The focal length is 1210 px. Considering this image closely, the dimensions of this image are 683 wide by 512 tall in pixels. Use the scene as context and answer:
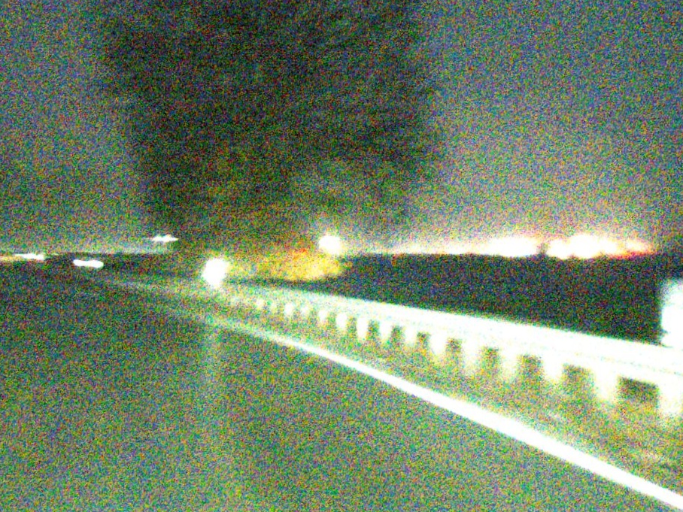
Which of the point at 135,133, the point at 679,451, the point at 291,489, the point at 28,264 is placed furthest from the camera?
the point at 28,264

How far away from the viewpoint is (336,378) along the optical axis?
14730 millimetres

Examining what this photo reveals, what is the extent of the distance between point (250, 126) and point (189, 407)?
23.4 m

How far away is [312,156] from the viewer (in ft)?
108

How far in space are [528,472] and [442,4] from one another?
85.4ft

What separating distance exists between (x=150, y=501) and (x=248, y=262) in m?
27.0

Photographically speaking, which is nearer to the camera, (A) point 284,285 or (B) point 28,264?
(A) point 284,285

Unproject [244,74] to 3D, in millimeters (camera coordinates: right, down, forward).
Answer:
(-2742, -4863, 34072)

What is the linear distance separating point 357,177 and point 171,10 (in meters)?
6.62

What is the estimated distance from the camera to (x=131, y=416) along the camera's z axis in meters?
11.2

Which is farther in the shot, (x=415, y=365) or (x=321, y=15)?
(x=321, y=15)

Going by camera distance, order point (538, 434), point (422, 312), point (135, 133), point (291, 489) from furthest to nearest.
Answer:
point (135, 133) > point (422, 312) > point (538, 434) > point (291, 489)

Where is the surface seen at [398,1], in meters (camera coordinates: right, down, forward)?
(1.60, -6.82, 34.15)

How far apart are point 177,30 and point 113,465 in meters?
24.8

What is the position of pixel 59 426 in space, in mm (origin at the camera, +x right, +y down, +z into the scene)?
(-2492, 1440, 10693)

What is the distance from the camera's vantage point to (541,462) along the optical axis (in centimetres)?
887

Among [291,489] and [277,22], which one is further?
[277,22]

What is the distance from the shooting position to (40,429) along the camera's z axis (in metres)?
10.3

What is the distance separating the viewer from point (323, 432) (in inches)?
403

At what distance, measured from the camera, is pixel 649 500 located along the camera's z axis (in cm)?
748

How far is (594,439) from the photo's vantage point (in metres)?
9.84

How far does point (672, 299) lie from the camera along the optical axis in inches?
400

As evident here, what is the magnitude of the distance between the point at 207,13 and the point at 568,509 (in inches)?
960
